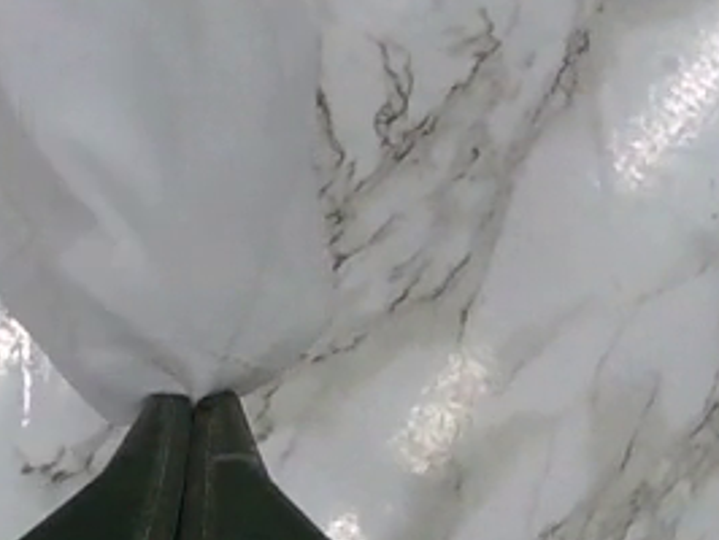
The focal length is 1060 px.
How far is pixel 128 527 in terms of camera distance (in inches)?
3.61

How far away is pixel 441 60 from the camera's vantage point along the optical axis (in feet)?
1.066

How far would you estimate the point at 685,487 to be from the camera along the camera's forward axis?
0.346m

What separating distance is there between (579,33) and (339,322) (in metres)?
0.114

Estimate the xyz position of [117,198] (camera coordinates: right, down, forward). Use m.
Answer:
(-0.043, -0.013, 0.183)

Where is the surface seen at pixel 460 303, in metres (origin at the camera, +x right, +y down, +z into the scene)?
(0.030, 0.010, 0.332)

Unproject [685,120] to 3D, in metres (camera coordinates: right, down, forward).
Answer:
(0.098, -0.046, 0.336)

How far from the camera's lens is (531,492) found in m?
0.340

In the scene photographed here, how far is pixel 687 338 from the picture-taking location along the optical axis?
342 millimetres

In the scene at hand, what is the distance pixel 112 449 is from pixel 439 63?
0.509 ft

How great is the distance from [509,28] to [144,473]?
0.815ft

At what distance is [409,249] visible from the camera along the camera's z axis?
0.329 m

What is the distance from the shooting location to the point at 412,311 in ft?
1.084

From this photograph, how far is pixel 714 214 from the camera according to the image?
339 mm

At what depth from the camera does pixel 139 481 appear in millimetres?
103

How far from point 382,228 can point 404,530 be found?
0.096 meters
